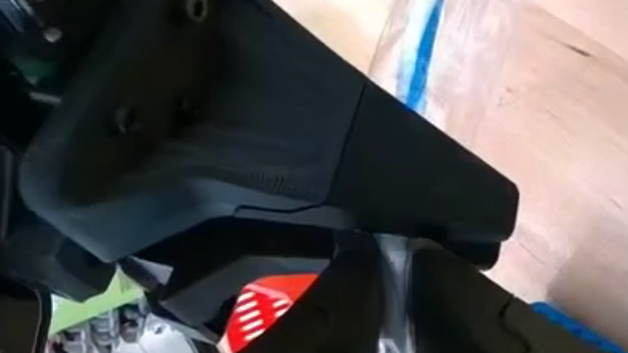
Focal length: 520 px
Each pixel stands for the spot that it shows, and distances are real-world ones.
the spot at pixel [357, 146] → the spot at pixel [341, 85] length	1.3 centimeters
camera-to-spot at pixel [320, 251] distance	12.2 centimeters
the spot at pixel [366, 69] distance from lens	25.3 centimeters
range to the spot at pixel [350, 334]	6.5 centimeters
estimated depth of the spot at pixel [357, 146]	9.6 centimeters
